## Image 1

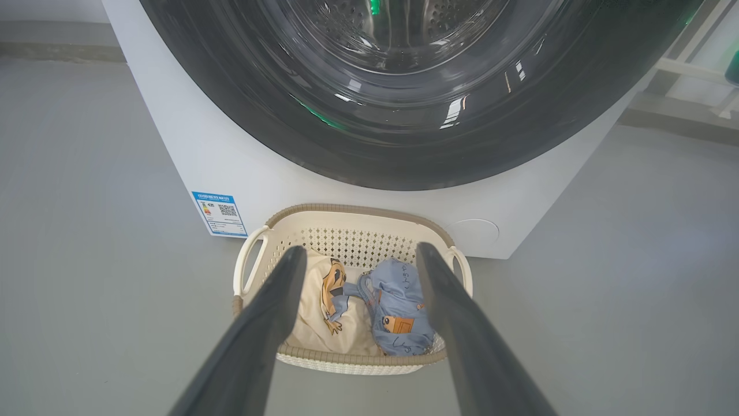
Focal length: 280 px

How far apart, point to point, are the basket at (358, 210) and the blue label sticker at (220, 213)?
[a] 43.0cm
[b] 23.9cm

[b] 23.9cm

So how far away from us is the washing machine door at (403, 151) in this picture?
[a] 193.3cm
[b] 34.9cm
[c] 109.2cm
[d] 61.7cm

[b] 34.9cm

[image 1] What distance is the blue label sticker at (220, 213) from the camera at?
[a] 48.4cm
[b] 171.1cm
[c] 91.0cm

[a] 48.4cm

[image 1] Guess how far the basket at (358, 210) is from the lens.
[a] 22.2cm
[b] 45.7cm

[b] 45.7cm

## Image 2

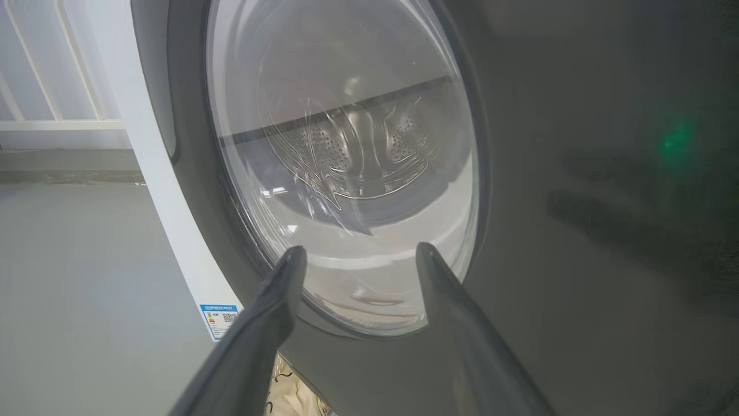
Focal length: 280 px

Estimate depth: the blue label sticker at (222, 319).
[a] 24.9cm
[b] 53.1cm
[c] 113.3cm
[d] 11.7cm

[b] 53.1cm

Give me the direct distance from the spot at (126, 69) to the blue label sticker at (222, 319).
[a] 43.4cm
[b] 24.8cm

[a] 43.4cm

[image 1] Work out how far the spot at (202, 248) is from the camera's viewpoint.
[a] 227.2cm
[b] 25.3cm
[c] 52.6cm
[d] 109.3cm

[c] 52.6cm

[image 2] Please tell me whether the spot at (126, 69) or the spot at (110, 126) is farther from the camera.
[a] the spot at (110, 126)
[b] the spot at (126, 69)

[a] the spot at (110, 126)

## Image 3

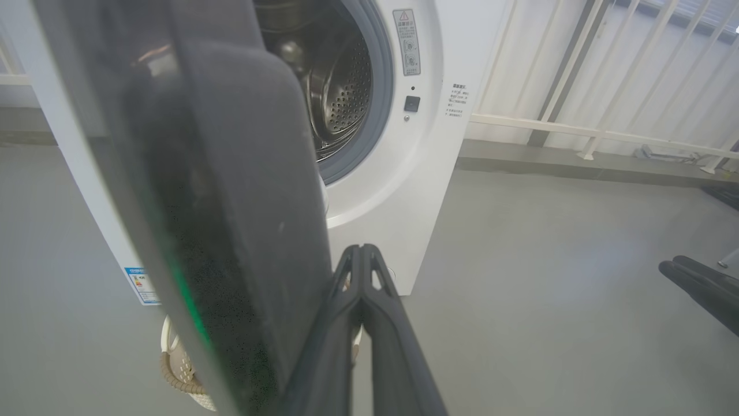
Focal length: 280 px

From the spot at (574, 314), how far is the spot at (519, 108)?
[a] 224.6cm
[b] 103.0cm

[b] 103.0cm

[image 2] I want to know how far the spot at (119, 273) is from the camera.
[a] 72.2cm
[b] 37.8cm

[a] 72.2cm

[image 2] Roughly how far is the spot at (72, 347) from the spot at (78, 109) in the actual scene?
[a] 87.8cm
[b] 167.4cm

[a] 87.8cm

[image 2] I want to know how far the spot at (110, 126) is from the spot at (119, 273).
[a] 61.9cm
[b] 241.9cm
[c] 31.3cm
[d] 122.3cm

[a] 61.9cm

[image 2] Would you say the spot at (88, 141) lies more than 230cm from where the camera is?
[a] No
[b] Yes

[a] No

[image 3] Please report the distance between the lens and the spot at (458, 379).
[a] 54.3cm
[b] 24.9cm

[a] 54.3cm

